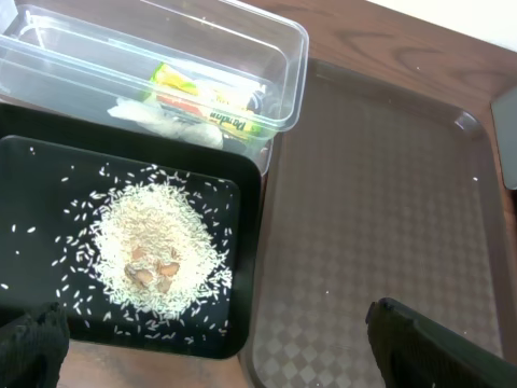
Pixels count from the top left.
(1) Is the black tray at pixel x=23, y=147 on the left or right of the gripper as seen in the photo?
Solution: Hmm, left.
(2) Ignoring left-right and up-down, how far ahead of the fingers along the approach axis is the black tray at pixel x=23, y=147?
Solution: 26 centimeters or so.
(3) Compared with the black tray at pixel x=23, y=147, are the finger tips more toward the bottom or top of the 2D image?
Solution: The finger tips are nearer the bottom of the 2D image than the black tray at pixel x=23, y=147.
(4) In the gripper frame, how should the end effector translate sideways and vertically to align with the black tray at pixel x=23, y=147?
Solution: It's 19 centimeters to the left and 4 centimeters down.
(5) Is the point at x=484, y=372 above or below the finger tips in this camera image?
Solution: In the camera image, the point at x=484, y=372 is below the finger tips.
